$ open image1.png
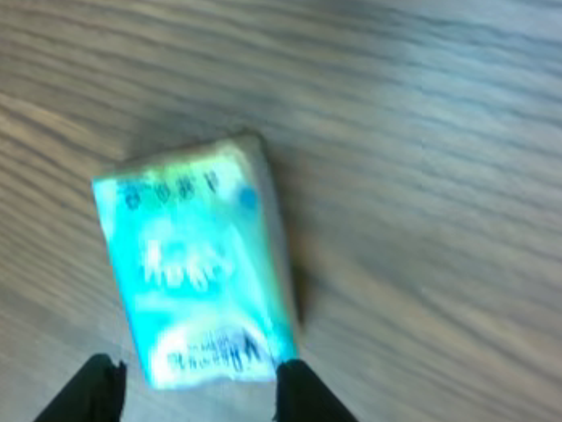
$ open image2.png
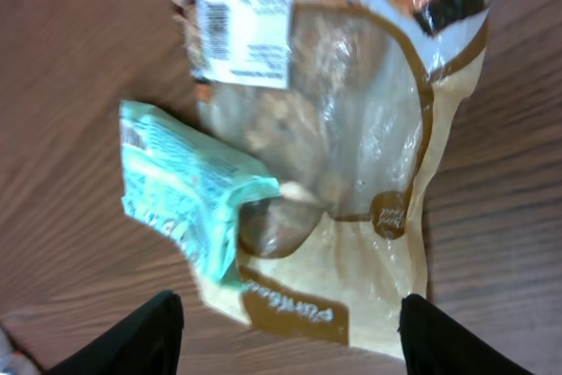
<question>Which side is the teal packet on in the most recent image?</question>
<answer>Left.</answer>
